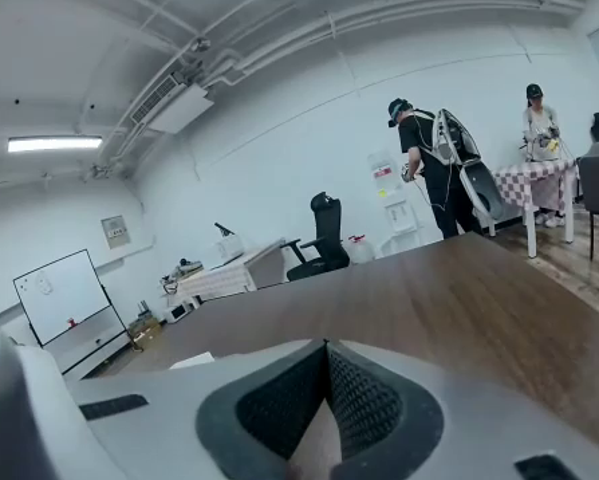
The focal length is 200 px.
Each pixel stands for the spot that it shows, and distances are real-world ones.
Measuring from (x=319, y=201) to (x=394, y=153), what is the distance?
1.053m

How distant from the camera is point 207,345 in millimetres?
549

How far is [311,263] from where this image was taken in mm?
2073

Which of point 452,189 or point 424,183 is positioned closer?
point 452,189

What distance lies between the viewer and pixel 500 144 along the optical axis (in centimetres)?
152.6

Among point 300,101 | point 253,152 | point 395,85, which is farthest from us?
point 253,152

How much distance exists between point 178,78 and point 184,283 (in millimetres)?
2395

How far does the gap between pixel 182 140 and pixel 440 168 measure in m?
3.618

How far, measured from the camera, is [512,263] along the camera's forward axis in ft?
0.963

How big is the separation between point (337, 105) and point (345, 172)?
0.821 meters

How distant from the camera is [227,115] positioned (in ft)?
8.641

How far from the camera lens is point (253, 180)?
272.5 centimetres

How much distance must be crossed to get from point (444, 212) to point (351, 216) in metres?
1.216

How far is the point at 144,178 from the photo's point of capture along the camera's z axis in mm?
3541

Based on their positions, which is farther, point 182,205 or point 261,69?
point 182,205

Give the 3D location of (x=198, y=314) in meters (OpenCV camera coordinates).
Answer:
(-0.460, 0.330, 0.855)

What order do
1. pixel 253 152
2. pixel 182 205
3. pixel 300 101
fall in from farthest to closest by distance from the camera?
pixel 182 205
pixel 253 152
pixel 300 101

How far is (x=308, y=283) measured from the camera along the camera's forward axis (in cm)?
70.5

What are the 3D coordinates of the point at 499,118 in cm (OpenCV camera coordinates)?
(223.0, -144.4, 145.6)

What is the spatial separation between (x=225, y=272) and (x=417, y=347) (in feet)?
6.375

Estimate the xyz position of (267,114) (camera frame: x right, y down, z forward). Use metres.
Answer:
(-0.455, -1.636, 2.440)

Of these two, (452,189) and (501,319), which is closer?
(501,319)

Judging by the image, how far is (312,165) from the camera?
7.883 ft
